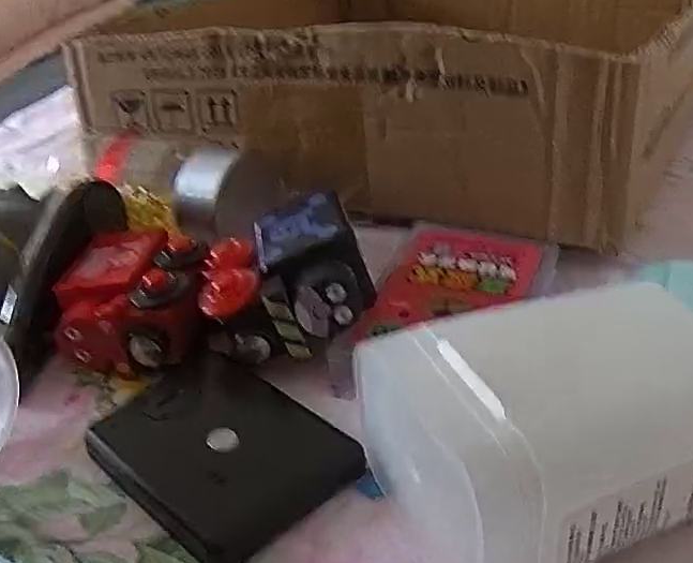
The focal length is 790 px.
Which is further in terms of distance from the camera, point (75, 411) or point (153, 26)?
point (153, 26)

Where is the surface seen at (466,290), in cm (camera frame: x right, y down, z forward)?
(3.8, 0.3, 25.8)

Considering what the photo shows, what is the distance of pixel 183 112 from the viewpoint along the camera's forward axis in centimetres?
33.3

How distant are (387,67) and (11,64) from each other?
86.5 cm

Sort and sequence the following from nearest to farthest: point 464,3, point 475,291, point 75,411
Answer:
point 75,411
point 475,291
point 464,3

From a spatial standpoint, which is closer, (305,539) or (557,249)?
(305,539)

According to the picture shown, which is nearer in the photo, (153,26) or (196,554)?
(196,554)

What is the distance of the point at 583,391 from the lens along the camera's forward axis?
0.532 ft

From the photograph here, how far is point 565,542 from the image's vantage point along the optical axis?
0.152 m

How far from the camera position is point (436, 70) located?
273 millimetres

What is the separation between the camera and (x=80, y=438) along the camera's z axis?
8.89 inches

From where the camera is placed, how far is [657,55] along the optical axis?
0.261 metres

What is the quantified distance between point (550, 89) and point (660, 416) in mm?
136

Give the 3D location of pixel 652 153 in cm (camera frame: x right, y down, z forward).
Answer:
(11.6, -5.4, 29.6)

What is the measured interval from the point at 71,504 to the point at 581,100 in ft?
0.649

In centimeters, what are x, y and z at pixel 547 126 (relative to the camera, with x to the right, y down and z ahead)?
(6.6, -5.4, 26.3)

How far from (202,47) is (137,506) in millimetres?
189

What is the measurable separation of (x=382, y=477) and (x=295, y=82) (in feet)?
0.548

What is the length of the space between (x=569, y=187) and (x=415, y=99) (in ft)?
0.205

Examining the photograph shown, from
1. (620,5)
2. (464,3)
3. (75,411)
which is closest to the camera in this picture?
(75,411)

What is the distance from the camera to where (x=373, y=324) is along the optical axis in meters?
0.245

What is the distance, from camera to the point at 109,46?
0.333m

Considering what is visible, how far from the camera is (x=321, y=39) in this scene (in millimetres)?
287
